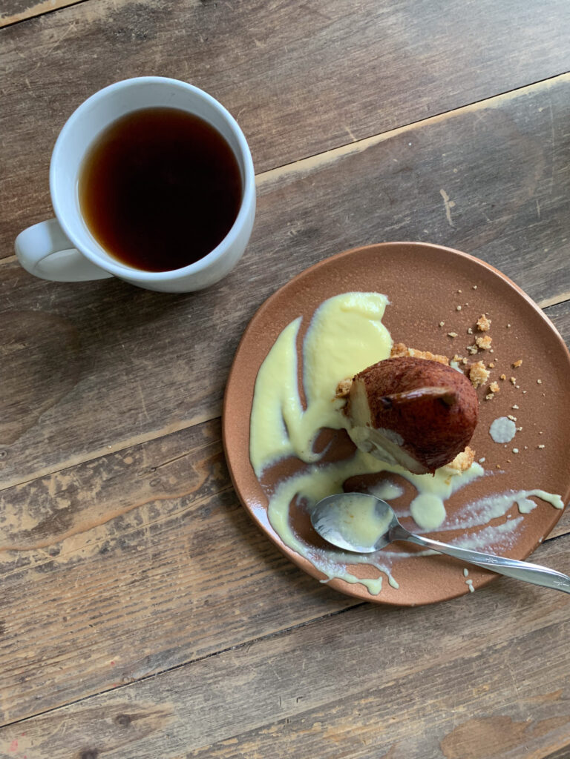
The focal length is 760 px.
- How much jaw opening does the white ceramic mug require? (in metres)
- 0.093 m
- Measure the width of the mug rim at pixel (125, 267) from the image. (in metres)
- 0.089 m
- What depth would a depth sensor at the camera report for the white ceramic mug? (in metres)
- 0.318 m
- The white ceramic mug at pixel (70, 227) and the mug rim at pixel (125, 267): distance? (in metres)
- 0.028 m
- Please report the distance between the lens and the mug rim at pixel (125, 267). (in metres)
- 0.329 m
